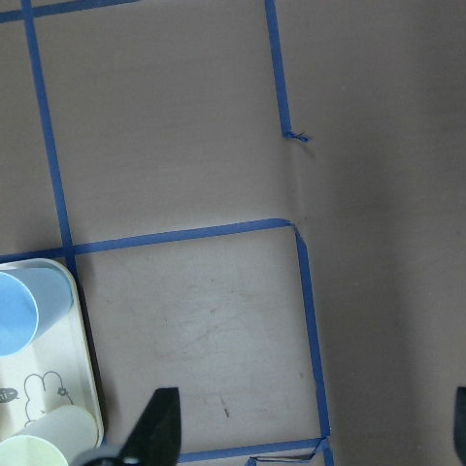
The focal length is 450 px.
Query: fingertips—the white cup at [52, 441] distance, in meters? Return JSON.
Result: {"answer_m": 0.354}
